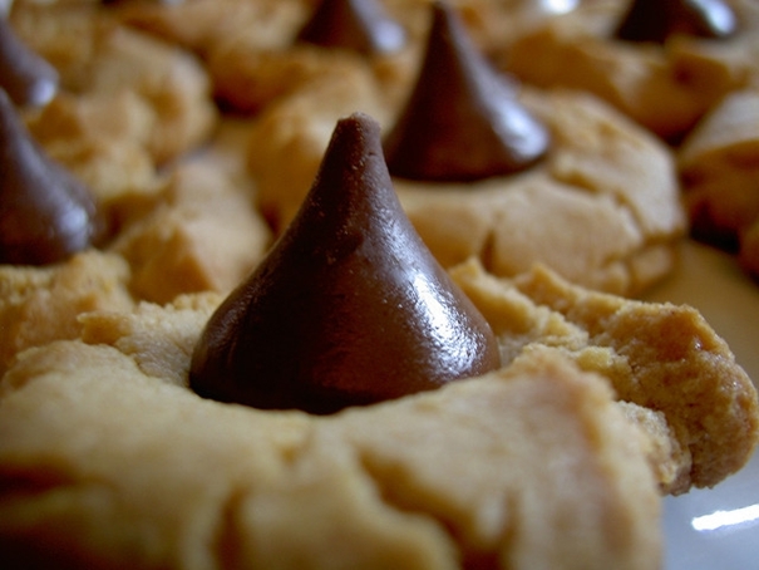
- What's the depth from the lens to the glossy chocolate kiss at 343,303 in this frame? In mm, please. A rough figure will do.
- 93 mm
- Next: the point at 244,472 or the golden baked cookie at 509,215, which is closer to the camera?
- the point at 244,472
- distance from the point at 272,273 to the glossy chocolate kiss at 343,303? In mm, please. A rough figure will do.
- 7 mm
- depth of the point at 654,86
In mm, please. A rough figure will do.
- 161 mm
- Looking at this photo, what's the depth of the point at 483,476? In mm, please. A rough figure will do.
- 81 mm
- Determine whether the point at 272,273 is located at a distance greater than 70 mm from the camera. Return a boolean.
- true
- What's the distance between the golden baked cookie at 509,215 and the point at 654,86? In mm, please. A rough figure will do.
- 43 mm
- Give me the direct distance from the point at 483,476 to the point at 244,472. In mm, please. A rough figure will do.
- 16 mm
